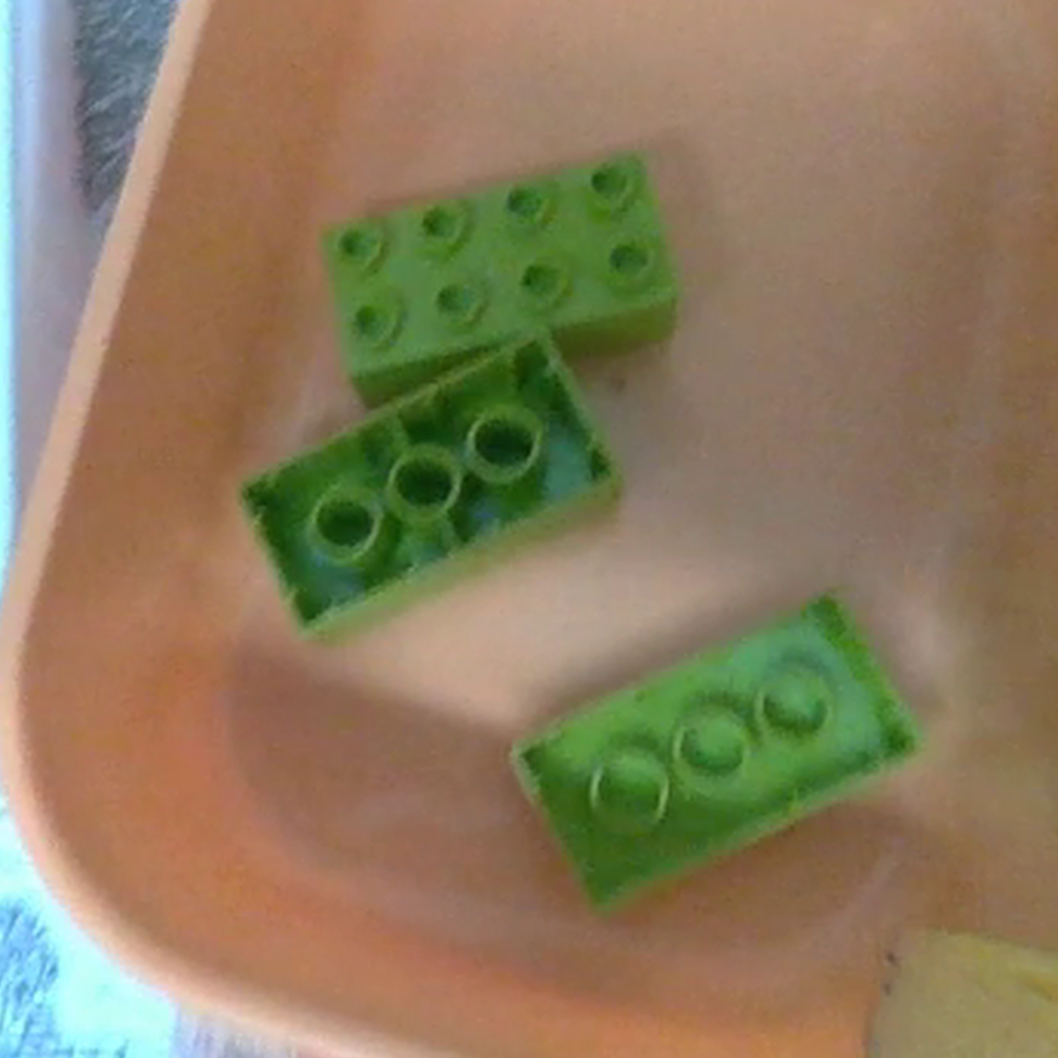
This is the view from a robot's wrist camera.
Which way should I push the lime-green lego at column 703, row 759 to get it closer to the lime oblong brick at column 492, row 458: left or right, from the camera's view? left
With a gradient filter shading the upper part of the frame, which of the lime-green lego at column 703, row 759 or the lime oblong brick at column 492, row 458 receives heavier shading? the lime oblong brick
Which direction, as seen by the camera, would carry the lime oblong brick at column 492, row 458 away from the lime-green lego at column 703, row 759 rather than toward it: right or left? left
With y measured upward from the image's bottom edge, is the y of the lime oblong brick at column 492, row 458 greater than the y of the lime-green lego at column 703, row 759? yes
